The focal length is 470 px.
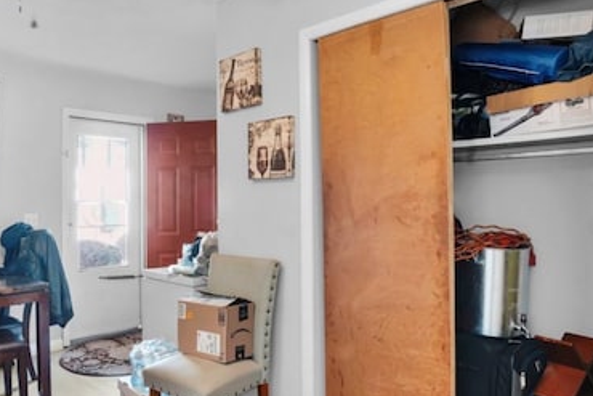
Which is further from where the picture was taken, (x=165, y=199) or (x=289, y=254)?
(x=165, y=199)

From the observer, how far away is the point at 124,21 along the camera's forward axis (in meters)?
3.01

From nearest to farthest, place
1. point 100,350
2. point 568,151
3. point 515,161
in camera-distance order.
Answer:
point 568,151, point 515,161, point 100,350

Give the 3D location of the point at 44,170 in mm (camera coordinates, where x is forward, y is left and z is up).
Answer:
(3778, 2177, 236)

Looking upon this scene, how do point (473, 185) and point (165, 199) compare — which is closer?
point (473, 185)

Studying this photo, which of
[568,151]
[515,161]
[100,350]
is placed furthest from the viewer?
[100,350]

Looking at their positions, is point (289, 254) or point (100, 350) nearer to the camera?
point (289, 254)

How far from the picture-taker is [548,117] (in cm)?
194

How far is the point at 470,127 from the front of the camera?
2218 millimetres

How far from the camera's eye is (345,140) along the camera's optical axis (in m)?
2.23

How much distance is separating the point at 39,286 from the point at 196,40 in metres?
2.08

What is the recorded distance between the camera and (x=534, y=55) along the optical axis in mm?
1993

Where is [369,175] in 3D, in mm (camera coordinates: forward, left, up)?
(2145, -304, 97)

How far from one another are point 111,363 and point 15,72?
2.49 meters

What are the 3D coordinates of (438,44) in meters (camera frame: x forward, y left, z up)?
(1.95, -0.53, 0.60)

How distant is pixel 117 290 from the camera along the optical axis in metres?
4.35

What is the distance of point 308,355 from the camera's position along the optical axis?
2.32 metres

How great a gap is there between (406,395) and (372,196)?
838 mm

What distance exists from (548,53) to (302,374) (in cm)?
174

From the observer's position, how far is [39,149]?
12.3ft

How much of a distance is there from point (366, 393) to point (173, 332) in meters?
1.35

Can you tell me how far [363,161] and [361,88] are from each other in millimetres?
322

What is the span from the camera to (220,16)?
279 cm
